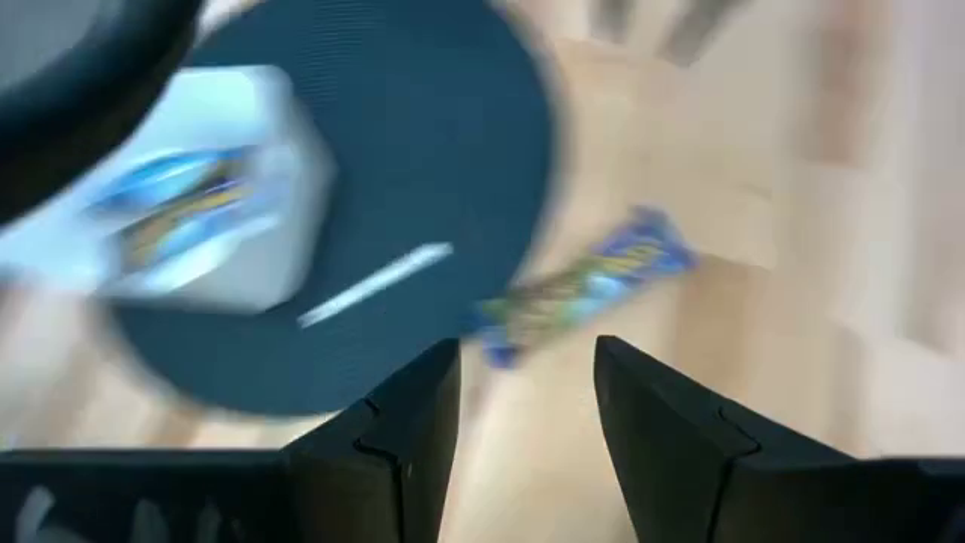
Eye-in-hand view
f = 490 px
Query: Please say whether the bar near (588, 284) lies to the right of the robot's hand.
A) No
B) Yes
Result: B
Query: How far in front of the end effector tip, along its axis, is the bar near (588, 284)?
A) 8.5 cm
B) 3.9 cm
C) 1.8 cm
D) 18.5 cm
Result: D
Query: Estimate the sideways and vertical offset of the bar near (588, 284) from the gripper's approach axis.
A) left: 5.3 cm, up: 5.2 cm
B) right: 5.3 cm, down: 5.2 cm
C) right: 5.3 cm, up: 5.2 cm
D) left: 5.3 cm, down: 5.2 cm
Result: B
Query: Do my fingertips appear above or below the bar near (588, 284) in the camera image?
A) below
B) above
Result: A
